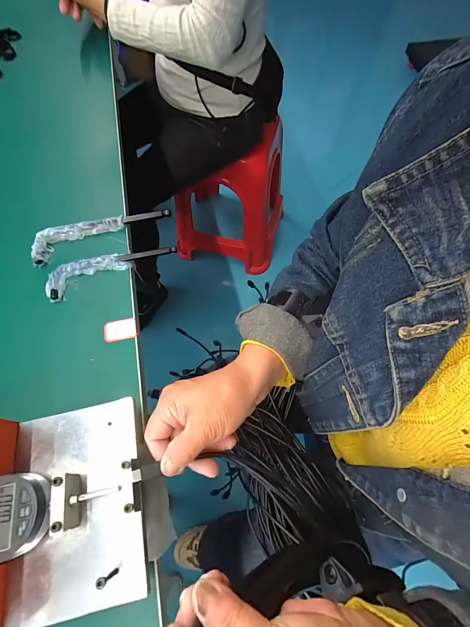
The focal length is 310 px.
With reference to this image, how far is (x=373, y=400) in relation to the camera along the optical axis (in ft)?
0.693

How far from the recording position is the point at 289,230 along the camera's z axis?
1550 mm

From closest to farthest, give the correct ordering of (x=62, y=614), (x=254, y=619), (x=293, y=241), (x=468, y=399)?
(x=254, y=619) → (x=468, y=399) → (x=62, y=614) → (x=293, y=241)

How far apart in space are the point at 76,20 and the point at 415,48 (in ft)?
5.588

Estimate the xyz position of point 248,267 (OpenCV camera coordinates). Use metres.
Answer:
(0.057, -0.188, 1.255)

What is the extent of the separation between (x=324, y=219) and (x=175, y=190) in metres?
0.827

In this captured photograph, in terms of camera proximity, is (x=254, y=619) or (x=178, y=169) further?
(x=178, y=169)

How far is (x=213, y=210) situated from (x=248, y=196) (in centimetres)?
53.6

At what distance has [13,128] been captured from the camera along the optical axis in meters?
0.609

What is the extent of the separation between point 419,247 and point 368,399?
0.352ft

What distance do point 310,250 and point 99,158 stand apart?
58.9 centimetres

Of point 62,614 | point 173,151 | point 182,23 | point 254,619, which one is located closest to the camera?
point 254,619

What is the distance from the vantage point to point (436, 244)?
0.172 meters

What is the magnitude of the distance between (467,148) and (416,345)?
0.106 meters

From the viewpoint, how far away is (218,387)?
0.253m

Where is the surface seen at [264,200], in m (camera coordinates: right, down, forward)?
(0.108, -0.414, 1.122)

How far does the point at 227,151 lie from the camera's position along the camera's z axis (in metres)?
0.824

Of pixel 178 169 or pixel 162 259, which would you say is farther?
pixel 162 259

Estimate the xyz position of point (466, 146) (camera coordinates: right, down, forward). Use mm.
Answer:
(120, -87, 159)

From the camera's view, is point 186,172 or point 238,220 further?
point 238,220

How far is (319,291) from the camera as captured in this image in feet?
1.044

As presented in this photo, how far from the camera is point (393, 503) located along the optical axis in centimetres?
20.9

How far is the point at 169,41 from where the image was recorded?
1.816ft
